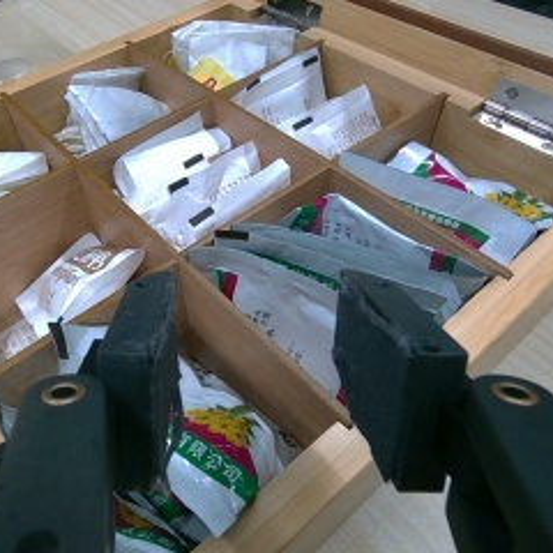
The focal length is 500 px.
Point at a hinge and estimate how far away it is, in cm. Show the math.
Pixel: (531, 116)
Edge pixels: (524, 141), (544, 94)
Size in pixels = √((544 − 524)² + (141 − 94)²) = 51 px
Actual size ≈ 1.9 cm
Depth = focal length × actual size ÷ size in pixels = 500 × 1.9 ÷ 51 = 18.6 cm
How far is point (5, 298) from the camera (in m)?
0.212
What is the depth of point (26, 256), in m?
0.207
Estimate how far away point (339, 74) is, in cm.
24.4
